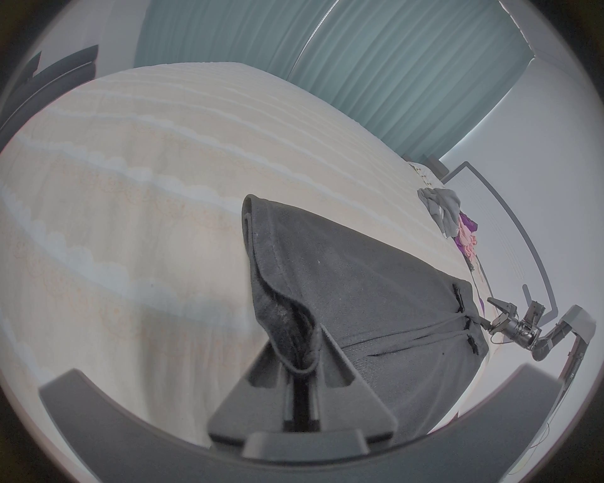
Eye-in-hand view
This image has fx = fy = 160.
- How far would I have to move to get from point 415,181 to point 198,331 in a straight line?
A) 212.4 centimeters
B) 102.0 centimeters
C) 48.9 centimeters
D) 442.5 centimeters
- B
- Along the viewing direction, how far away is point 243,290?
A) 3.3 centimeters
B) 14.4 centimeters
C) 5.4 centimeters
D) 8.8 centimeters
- D
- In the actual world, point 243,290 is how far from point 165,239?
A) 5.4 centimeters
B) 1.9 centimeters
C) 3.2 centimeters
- A
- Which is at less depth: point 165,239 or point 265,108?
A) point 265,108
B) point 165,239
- B
